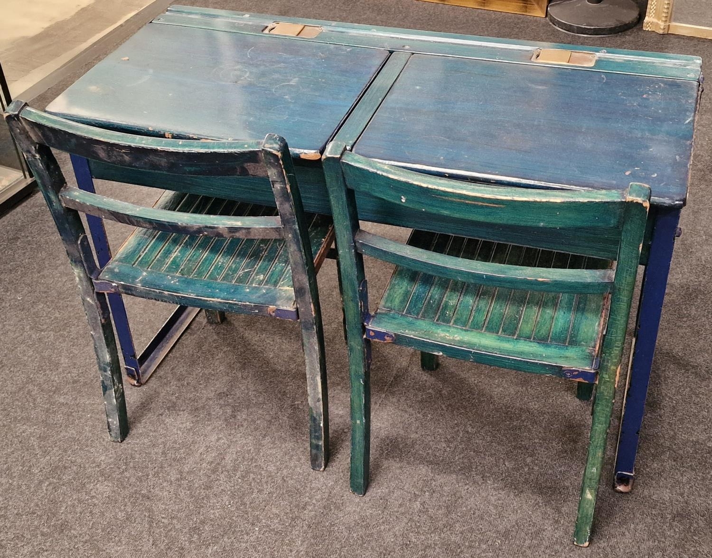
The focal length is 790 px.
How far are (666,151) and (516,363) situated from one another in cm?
44

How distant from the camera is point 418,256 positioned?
4.16ft

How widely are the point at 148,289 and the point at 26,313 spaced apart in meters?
0.79

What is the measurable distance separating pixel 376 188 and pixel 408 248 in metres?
0.15

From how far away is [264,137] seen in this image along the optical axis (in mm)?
1368

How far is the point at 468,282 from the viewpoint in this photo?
130 cm

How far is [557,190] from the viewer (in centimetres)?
119

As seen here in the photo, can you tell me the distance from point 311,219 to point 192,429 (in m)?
0.58

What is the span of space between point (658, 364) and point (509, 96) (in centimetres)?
80

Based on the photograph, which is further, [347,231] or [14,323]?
[14,323]

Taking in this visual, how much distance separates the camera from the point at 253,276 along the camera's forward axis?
61.5 inches

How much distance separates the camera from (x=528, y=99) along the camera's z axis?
152 centimetres

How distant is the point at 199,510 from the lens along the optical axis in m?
1.66

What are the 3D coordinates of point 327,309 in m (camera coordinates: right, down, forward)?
(-0.08, 0.08, 2.13)

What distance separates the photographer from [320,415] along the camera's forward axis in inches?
64.6

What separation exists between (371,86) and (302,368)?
0.74m

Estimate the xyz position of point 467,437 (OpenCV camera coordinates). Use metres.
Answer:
(0.25, 0.36, 1.78)

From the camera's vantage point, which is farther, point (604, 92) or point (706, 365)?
point (706, 365)

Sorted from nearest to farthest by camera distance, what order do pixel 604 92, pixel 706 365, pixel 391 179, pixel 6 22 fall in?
pixel 391 179, pixel 604 92, pixel 706 365, pixel 6 22

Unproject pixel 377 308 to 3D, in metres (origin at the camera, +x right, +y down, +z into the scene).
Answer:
(0.04, 0.06, 1.48)

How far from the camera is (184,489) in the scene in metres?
1.70

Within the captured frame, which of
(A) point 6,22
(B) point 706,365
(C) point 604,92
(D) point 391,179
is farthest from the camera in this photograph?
(A) point 6,22

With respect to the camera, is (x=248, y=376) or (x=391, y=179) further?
(x=248, y=376)
